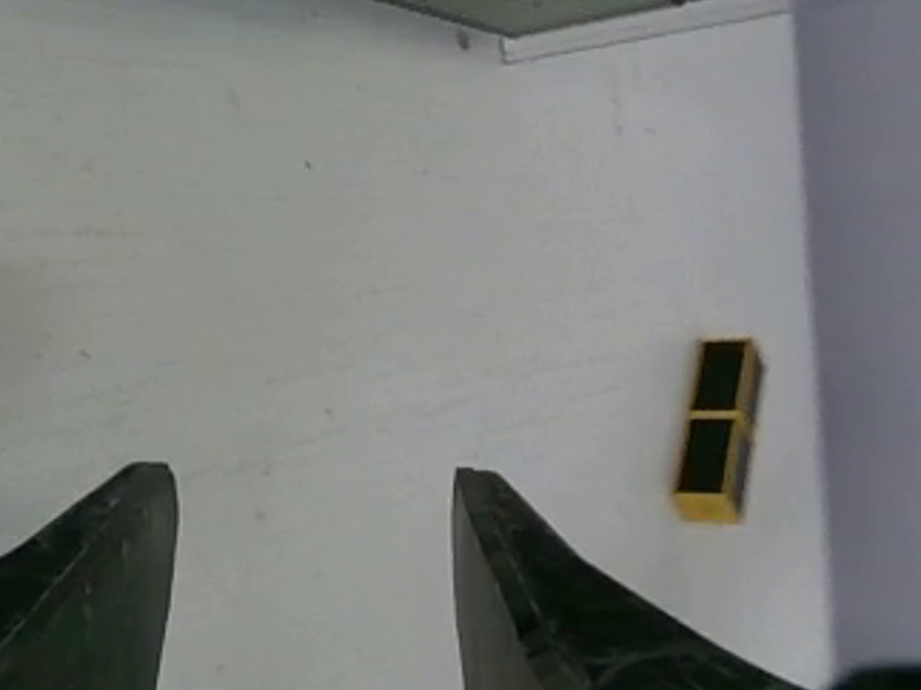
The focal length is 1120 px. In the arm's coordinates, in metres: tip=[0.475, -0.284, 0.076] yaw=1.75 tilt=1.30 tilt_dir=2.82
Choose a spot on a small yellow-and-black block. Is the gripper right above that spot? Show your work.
Small yellow-and-black block: pixel (728, 369)
Spot straight below the gripper: (31, 490)
Gap right in the image ~ 0.341 m
Gap up in the image ~ 0.051 m
Image right, in the arm's axes = (cos(yaw), sin(yaw)) = (cos(1.75), sin(1.75)) = (-0.178, 0.984)
Image up, in the arm's axes = (-sin(yaw), cos(yaw)) = (-0.984, -0.178)
Move = gap right * image right + gap up * image up = 0.341 * (-0.178, 0.984) + 0.051 * (-0.984, -0.178) = (-0.111, 0.326) m
Target = tip + move = (0.475, -0.284) + (-0.111, 0.326) = (0.364, 0.042) m
Distance to move = sqrt((-0.111)**2 + 0.326**2) = 0.344 m
Lined up (within 0.02 m)? 0.344 >= 0.02, so no
